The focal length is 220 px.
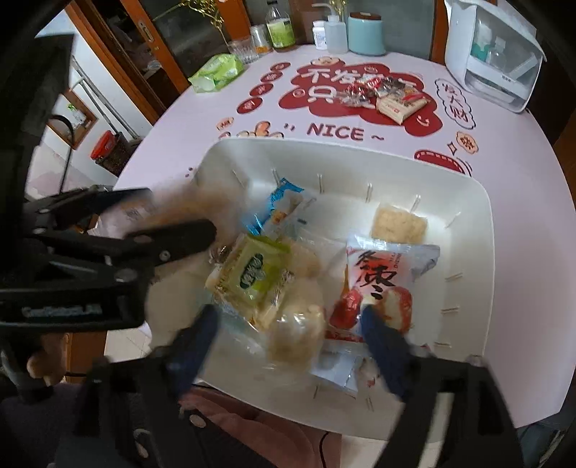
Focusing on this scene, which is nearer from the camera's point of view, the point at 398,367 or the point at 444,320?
the point at 398,367

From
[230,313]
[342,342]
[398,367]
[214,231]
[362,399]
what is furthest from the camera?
[230,313]

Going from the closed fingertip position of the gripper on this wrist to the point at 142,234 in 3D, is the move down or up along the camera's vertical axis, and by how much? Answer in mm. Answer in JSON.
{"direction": "up", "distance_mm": 42}

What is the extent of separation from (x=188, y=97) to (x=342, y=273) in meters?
0.635

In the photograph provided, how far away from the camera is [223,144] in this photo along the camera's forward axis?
0.782ft

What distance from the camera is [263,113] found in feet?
1.213

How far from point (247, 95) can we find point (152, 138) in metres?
0.274

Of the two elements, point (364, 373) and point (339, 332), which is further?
point (364, 373)

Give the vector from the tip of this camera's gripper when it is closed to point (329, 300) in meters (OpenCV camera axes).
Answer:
(0.043, 0.020, 0.102)

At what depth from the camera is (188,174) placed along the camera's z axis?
0.352 m

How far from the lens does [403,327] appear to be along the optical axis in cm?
12.6

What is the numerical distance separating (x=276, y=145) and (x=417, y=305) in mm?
238

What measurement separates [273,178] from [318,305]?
0.177 metres

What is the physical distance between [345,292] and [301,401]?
11.2cm

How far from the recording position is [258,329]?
213 millimetres

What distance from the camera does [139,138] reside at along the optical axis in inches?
47.01

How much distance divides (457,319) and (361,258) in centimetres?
12.7

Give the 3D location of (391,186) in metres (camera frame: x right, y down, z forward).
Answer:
(0.115, -0.068, 0.221)

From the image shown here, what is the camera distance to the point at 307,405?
0.160 metres

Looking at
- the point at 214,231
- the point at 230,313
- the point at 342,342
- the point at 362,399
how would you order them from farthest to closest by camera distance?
1. the point at 230,313
2. the point at 362,399
3. the point at 342,342
4. the point at 214,231

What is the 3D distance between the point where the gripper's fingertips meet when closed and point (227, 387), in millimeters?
95

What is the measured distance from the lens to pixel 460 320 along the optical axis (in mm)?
160

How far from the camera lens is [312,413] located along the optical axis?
0.466 ft

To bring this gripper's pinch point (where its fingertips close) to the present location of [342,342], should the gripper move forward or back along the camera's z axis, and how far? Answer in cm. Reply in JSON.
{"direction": "forward", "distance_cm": 2.8}

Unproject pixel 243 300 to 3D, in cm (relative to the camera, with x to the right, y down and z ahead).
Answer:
(-4.7, 5.5, 21.9)

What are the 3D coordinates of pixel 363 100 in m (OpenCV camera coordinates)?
(0.143, -0.281, 0.333)

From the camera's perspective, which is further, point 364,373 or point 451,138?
point 451,138
